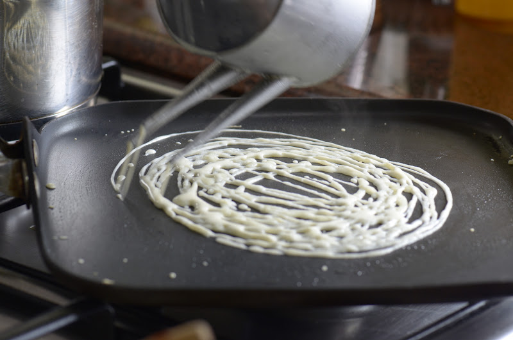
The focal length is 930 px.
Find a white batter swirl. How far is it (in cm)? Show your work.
Position in the image: (295, 196)
Edges: (111, 178), (447, 212)
Size in the image = sqrt((447 - 111)**2 + (212 - 178)**2) = 338 px
Real size ~ 19.5 cm
Distance = focal length * real size / size in the image = 930 * 19.5 / 338 = 53.7 cm
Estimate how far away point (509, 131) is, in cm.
59.9
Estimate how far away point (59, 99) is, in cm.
57.2
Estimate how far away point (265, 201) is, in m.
0.532
